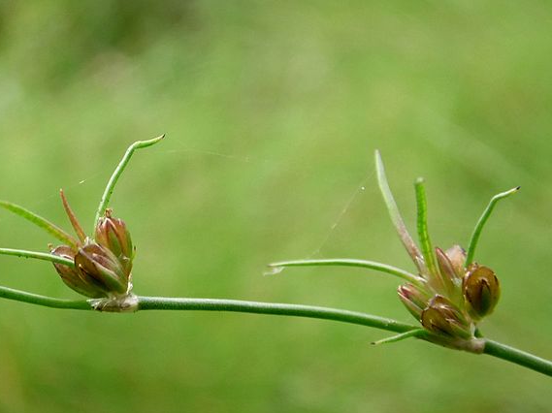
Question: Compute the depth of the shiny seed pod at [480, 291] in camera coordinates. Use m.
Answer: 0.086

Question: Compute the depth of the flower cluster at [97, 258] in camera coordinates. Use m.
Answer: 0.083

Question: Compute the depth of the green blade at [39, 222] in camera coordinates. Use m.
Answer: 0.082

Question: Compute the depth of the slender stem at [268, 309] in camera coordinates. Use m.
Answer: 0.078

